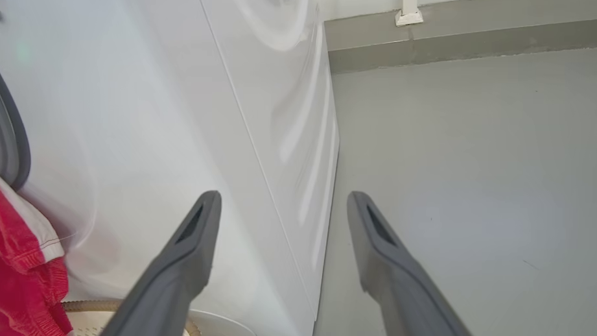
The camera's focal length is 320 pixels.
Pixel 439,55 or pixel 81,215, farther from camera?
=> pixel 439,55
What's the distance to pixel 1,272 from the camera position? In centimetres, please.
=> 28.4
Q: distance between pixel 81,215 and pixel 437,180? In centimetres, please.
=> 53.5
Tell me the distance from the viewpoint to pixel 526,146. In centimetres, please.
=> 58.9
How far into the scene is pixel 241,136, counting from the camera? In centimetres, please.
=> 21.0
